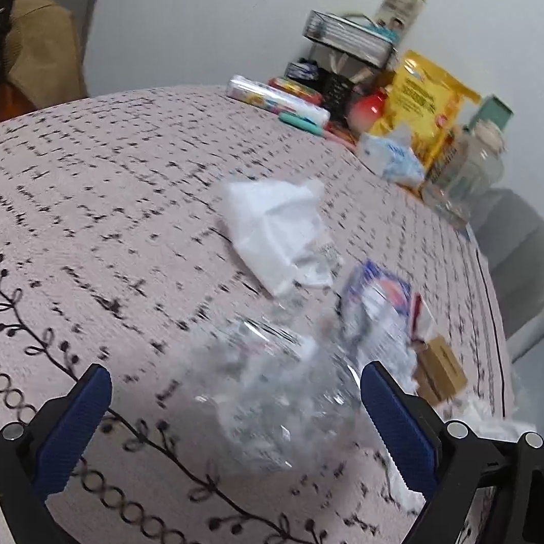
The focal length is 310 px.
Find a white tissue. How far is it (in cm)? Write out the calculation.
Position in the image: (278, 233)
Opposite edges: (270, 180), (282, 294)
Span in the image = √((282 - 270)² + (294 - 180)²) = 115 px
True span ≈ 7.8 cm
Depth = focal length · true span / span in the image = 310 · 7.8 / 115 = 21.0 cm
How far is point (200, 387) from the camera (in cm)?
15.5
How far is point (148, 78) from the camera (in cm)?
119.7
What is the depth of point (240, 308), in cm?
20.0
